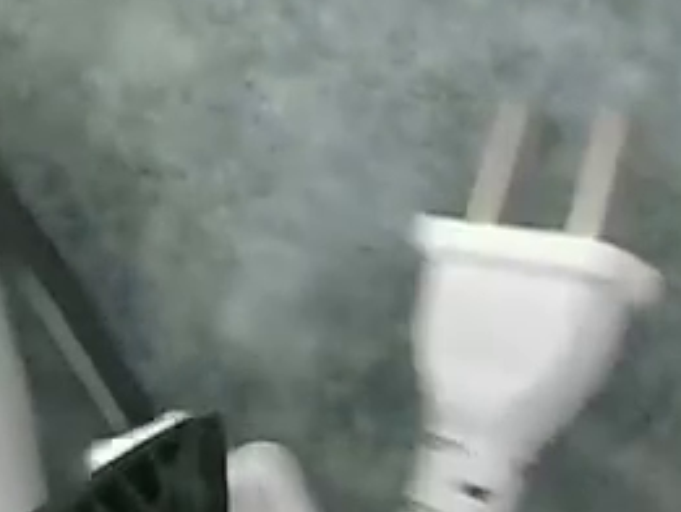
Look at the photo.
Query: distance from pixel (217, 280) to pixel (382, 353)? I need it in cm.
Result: About 2.2 centimeters
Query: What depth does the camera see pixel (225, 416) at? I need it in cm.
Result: About 14.7 centimeters
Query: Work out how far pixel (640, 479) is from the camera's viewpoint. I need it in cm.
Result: About 14.0 centimeters
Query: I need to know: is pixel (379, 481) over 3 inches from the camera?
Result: Yes
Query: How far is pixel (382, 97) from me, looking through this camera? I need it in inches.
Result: About 5.6 inches
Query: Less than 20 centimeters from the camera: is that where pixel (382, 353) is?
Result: Yes
